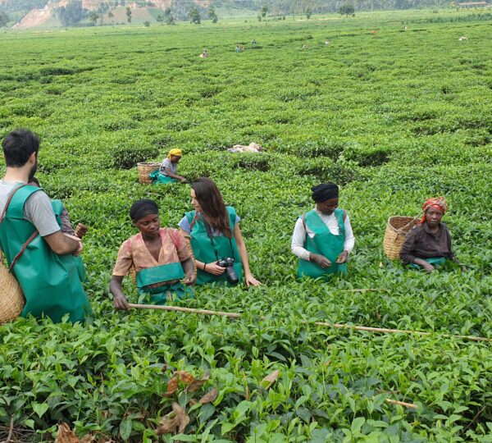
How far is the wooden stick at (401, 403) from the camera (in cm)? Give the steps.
Edge pixels: (385, 400), (416, 407)
Physical span ≈ 19.8 cm
Span in the image = sqrt((416 - 385)^2 + (407 - 400)^2) = 32 px
Focal length ≈ 500 px
Distance from the camera = focal length * physical span / span in the image = 500 * 19.8 / 32 = 309.4 cm
